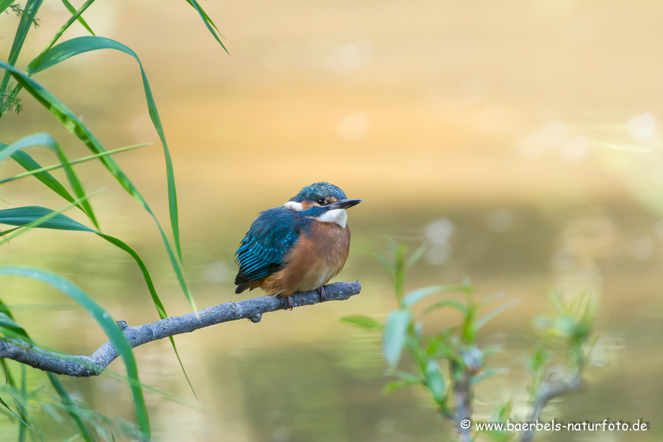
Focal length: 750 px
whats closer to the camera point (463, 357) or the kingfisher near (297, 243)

It's point (463, 357).

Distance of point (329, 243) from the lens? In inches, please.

22.8 inches from the camera.

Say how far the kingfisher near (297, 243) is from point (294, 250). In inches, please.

Around 0.3 inches, point to point.

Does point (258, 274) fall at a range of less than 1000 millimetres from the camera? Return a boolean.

true

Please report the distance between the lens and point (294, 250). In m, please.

Maybe 0.571 metres.

